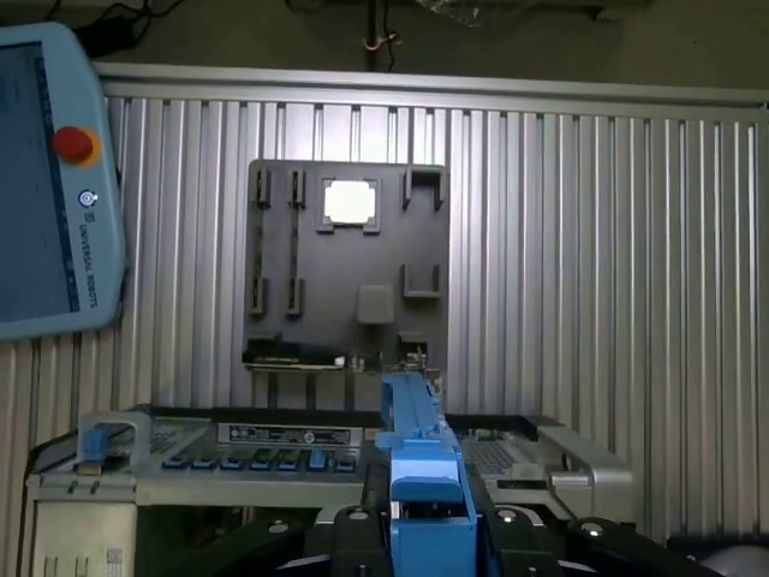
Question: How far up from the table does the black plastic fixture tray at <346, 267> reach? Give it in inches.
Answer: about 5.6 inches

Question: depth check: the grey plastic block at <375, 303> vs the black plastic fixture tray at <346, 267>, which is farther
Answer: the black plastic fixture tray

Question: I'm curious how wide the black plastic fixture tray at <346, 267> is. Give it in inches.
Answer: about 7.9 inches

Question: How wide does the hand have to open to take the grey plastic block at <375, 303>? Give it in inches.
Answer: about 1.0 inches

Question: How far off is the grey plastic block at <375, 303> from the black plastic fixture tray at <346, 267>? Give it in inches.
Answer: about 5.6 inches

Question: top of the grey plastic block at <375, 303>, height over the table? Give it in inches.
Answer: about 5.6 inches

